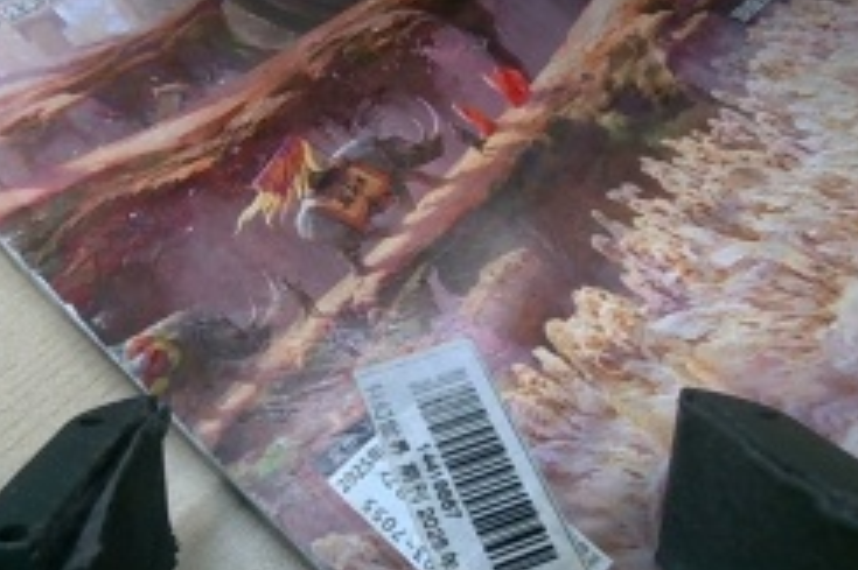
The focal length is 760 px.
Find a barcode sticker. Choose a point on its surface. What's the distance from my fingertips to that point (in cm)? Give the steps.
Where the fingertips would meet: at (426, 432), depth ≈ 11.2 cm
Barcode sticker: at (471, 477), depth ≈ 10.7 cm
Ahead = object depth - fingertip depth = 10.7 - 11.2 = -0.5 cm
Right of the fingertips ≈ 0.6 cm
Down from the fingertips ≈ 0.6 cm
Total distance = sqrt(ahead^2 + right^2 + down^2) = sqrt((-0.5)^2 + 0.6^2 + 0.6^2) = 1.0 cm
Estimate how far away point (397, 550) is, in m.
0.102
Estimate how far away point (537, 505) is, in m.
0.105
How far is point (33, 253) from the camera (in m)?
0.127
